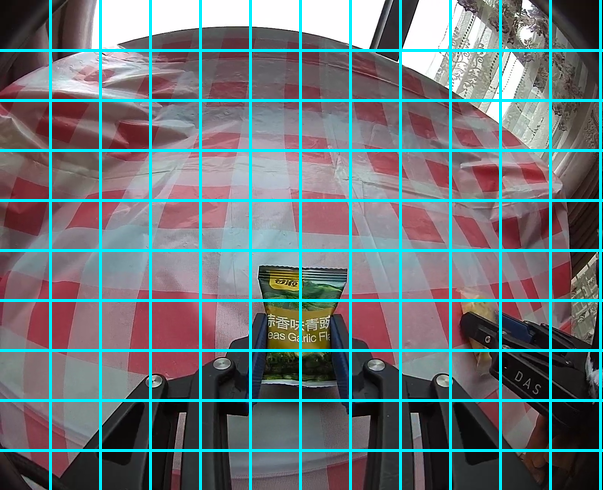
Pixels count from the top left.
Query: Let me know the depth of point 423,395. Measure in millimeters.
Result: 62 millimetres.
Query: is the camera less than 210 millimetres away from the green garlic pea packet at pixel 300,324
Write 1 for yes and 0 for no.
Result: 1
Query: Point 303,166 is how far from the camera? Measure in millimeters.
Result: Somewhere near 243 millimetres.
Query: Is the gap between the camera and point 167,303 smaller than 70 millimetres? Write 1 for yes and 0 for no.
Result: 0
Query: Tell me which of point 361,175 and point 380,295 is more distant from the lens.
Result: Looks like point 361,175.
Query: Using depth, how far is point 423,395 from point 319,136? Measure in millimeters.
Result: It comes to 302 millimetres.
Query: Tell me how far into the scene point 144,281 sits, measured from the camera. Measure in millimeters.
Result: Roughly 133 millimetres.
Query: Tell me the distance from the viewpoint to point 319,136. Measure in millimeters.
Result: That's 277 millimetres.
